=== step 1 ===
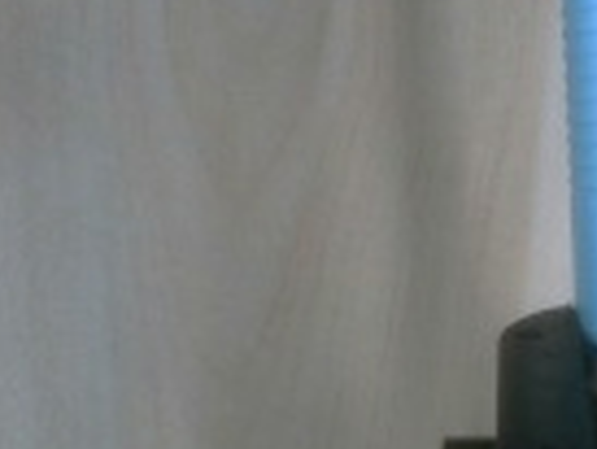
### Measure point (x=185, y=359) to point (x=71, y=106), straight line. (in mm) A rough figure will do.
Roughly 45 mm in a straight line.

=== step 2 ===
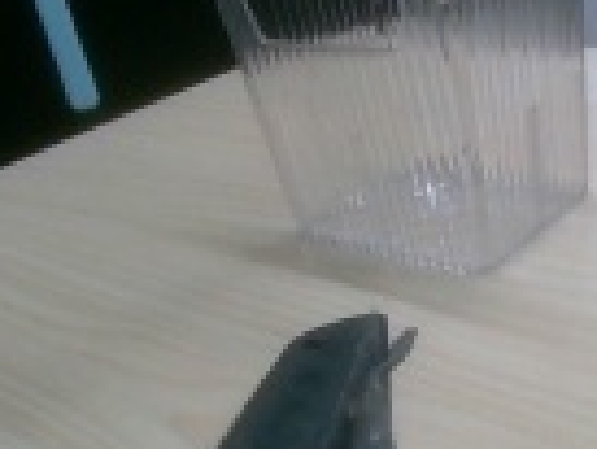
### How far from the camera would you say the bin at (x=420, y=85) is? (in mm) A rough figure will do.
Roughly 316 mm.

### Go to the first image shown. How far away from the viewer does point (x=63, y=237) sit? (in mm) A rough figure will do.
Depth: 170 mm.

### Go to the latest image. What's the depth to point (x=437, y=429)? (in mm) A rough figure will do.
272 mm from the camera.

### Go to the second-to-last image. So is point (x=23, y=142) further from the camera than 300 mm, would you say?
no

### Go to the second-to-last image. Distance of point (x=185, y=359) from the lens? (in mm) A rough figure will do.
About 169 mm from the camera.

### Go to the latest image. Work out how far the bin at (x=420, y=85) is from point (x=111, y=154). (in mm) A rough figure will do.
I'd say 274 mm.

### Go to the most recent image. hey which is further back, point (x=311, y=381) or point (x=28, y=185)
Looks like point (x=28, y=185).

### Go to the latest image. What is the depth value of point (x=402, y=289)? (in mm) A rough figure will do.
The depth is 349 mm.

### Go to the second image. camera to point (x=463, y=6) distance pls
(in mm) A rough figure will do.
299 mm, roughly.

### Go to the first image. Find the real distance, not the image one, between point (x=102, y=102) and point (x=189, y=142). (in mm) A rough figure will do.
It comes to 15 mm.

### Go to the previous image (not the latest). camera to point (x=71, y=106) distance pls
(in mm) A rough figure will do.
I'd say 167 mm.

